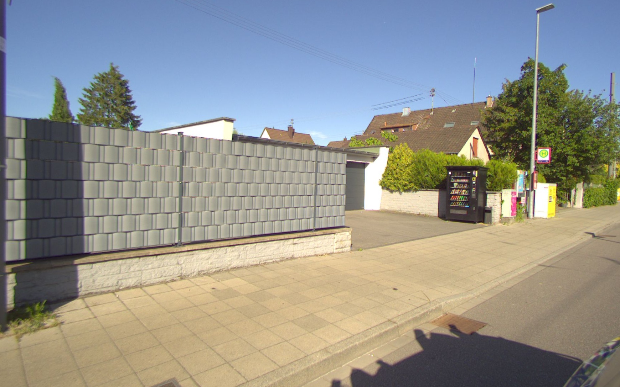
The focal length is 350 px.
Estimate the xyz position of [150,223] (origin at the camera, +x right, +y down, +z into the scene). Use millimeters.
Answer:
(-2024, 367, 4515)

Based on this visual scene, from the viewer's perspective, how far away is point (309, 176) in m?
6.38

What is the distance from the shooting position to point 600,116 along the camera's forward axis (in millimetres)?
20855

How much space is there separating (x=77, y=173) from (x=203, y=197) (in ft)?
5.02

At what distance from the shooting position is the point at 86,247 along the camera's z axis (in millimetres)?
4032

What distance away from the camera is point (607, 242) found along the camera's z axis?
33.1ft

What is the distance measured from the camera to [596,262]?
7.37 m

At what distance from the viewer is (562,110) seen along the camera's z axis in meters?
21.4

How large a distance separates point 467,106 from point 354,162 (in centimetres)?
3079

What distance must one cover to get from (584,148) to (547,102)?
360cm

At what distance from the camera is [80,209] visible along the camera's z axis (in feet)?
13.1

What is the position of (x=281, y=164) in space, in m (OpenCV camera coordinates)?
(-0.47, -0.46, 5.89)

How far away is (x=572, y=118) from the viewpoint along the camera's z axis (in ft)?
77.0

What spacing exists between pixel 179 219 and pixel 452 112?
137 feet

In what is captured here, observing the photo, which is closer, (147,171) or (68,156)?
(68,156)

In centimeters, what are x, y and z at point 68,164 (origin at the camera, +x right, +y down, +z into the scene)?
(-265, -30, 389)

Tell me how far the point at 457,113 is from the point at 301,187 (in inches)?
1549

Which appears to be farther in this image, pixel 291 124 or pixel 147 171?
pixel 291 124

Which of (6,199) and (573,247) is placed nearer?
(6,199)

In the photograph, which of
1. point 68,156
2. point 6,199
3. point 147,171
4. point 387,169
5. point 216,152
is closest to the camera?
point 6,199

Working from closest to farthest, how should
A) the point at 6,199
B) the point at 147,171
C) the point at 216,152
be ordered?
the point at 6,199 < the point at 147,171 < the point at 216,152

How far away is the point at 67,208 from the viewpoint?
3912 millimetres

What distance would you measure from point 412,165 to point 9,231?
1404 centimetres
